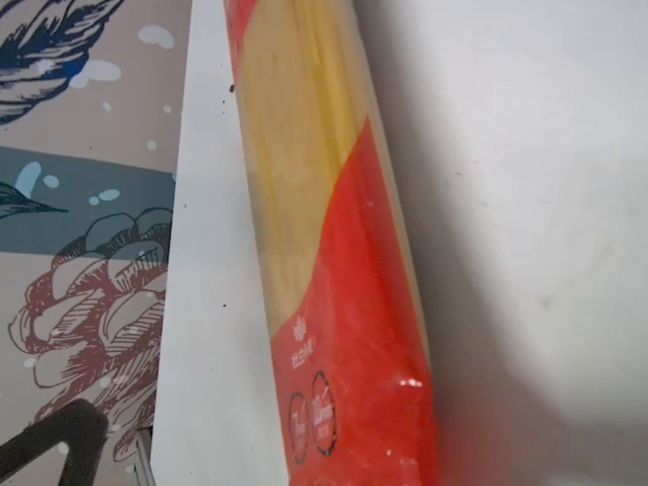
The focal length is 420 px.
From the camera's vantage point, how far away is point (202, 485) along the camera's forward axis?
311mm

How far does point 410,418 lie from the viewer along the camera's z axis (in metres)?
0.10

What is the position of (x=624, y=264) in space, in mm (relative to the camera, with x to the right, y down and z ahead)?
(56, 3, 69)

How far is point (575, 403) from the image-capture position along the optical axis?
7.7cm

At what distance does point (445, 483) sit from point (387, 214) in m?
0.07

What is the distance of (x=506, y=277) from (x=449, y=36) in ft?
0.22

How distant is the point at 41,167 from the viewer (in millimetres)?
446

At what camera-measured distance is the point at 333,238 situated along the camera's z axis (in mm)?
120

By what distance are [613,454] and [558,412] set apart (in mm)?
13

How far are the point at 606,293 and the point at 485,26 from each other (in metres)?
0.07

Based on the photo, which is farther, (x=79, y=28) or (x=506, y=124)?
(x=79, y=28)

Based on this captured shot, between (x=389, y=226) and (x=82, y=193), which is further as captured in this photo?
(x=82, y=193)

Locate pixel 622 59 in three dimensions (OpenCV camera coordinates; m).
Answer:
(0.057, -0.033, 0.073)

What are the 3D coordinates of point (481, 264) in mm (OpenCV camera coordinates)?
(40, 5, 101)

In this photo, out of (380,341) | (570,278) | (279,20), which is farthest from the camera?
(279,20)

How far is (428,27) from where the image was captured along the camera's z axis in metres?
0.13

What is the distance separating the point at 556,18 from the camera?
3.44 inches

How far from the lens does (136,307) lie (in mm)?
501

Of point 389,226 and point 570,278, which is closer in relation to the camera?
point 570,278

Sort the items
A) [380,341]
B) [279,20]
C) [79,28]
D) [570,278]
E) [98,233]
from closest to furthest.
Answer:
[570,278] < [380,341] < [279,20] < [79,28] < [98,233]

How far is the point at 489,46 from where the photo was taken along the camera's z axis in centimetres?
10.4

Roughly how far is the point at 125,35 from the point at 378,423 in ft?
1.45

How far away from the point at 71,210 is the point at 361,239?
41.8 cm
